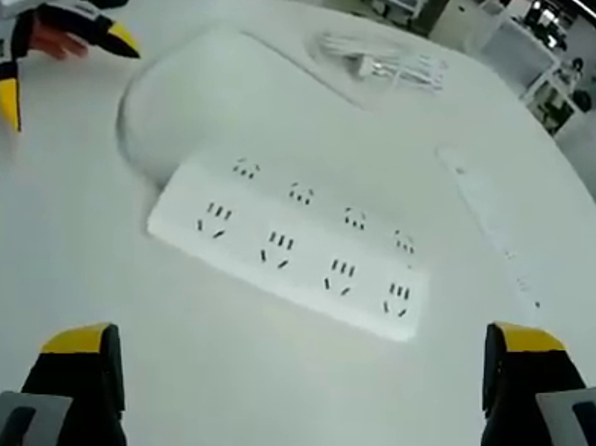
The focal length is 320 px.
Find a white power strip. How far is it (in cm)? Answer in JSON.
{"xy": [290, 254], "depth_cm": 21.0}
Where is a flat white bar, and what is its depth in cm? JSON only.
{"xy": [495, 226], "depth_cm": 34.9}
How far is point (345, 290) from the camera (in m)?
0.21
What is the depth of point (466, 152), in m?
0.43
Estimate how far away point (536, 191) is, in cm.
45.5
